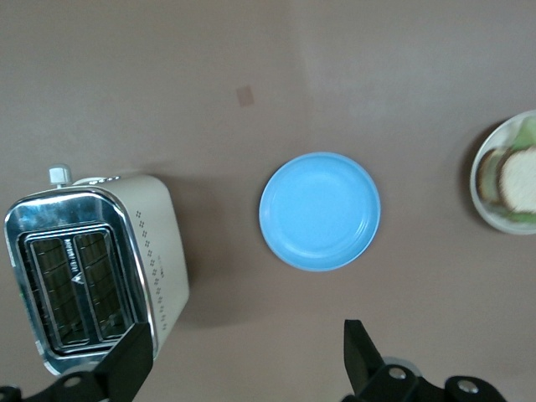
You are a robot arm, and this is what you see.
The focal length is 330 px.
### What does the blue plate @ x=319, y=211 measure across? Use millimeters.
200

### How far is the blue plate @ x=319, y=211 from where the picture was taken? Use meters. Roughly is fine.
0.55

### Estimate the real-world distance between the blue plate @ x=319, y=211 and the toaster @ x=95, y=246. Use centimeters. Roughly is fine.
34

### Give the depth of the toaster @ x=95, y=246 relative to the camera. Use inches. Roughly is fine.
16

